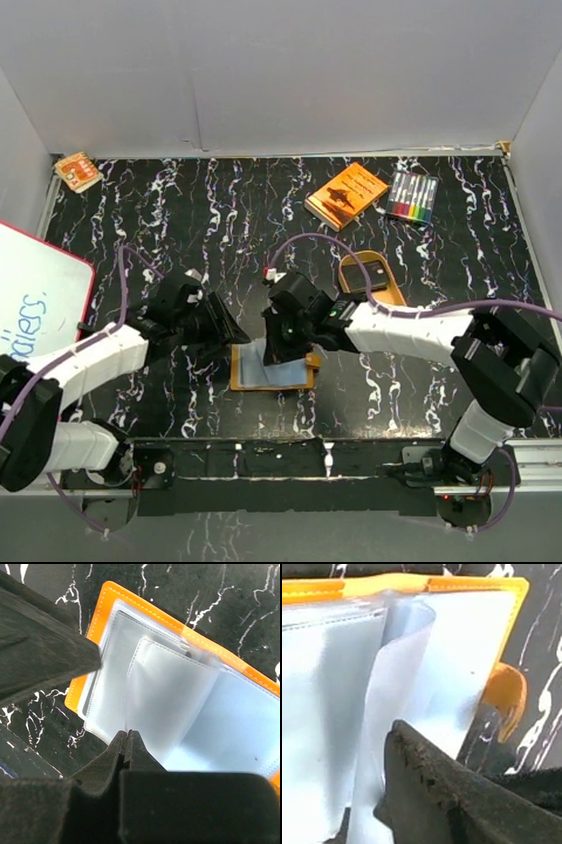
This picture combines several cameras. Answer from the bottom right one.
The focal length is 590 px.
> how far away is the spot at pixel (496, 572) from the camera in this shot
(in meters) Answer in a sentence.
Along the camera's viewing axis, the spot at pixel (496, 572) is 0.257 meters out.
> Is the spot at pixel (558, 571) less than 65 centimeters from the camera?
yes
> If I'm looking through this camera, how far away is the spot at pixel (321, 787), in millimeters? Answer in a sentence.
Relative to the camera, the spot at pixel (321, 787) sits at a depth of 205 millimeters.
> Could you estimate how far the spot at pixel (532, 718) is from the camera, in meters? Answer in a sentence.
The spot at pixel (532, 718) lies at roughly 0.384 meters from the camera.
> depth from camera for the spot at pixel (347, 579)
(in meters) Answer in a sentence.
The range from the camera to the spot at pixel (347, 579) is 0.180 meters.
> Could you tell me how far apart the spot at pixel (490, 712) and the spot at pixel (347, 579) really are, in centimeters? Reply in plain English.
Straight-line distance, the spot at pixel (490, 712) to the spot at pixel (347, 579): 16.9 centimeters.
